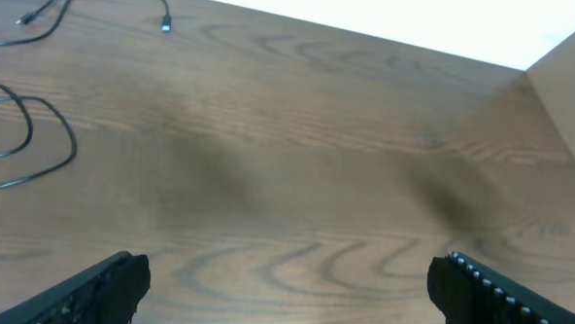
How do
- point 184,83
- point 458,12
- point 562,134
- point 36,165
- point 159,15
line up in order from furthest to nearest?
point 562,134 → point 458,12 → point 159,15 → point 184,83 → point 36,165

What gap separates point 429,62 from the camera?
0.832 meters

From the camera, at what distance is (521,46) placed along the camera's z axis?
0.888 meters

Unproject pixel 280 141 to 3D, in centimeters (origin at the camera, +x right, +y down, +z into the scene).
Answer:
(-1.3, -3.7, 56.7)

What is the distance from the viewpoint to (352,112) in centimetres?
65.8

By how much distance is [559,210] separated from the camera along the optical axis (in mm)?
724

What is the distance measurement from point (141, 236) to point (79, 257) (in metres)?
0.073

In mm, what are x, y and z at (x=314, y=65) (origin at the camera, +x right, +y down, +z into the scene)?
(58, -210, 685)

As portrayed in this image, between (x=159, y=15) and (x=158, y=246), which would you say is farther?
(x=159, y=15)

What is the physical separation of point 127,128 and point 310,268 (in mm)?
352

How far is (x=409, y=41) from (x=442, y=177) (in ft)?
1.310

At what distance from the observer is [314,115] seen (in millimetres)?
620

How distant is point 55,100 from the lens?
1.555ft

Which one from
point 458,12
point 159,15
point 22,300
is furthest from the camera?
point 458,12

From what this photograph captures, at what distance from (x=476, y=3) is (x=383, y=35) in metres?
0.226

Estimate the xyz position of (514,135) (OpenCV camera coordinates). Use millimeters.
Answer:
(591, -68, 805)

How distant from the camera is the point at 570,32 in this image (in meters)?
0.861

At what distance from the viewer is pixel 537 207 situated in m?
0.706

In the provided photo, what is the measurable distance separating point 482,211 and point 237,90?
55.4 cm

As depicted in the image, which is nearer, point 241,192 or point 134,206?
point 134,206

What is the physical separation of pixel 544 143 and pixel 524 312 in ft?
3.308

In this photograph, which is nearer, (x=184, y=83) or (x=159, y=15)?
(x=184, y=83)

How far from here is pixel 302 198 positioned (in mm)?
530
